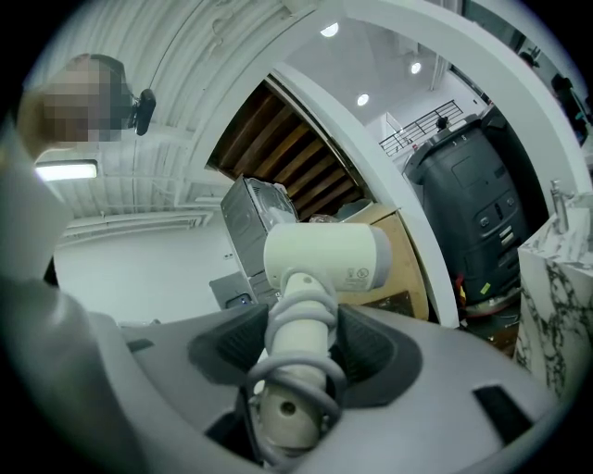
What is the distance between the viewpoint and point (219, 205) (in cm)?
234.7

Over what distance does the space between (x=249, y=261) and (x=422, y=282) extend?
118.8 cm

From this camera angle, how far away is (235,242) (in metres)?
1.254

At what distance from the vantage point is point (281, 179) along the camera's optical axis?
200.2 centimetres

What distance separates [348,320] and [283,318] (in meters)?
0.046

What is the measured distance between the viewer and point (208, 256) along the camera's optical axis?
2.336 metres

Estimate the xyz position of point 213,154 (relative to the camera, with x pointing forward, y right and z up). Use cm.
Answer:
(156.7, -119.8, 110.4)

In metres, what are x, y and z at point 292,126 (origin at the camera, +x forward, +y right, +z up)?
(1.474, -0.114, 1.345)

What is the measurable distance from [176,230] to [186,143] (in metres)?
1.684

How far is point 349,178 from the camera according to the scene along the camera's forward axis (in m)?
2.062

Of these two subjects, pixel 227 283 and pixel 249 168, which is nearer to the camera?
pixel 249 168

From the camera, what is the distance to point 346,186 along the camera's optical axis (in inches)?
86.30

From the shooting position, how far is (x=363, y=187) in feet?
7.108

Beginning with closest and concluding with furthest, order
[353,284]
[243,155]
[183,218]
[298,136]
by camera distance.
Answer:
[353,284]
[298,136]
[243,155]
[183,218]

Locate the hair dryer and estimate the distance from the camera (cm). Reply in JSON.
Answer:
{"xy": [324, 264], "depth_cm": 12.2}

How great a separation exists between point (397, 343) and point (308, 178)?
2193mm

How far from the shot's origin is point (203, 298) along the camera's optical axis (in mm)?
1915

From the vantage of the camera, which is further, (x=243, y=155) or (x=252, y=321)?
(x=243, y=155)
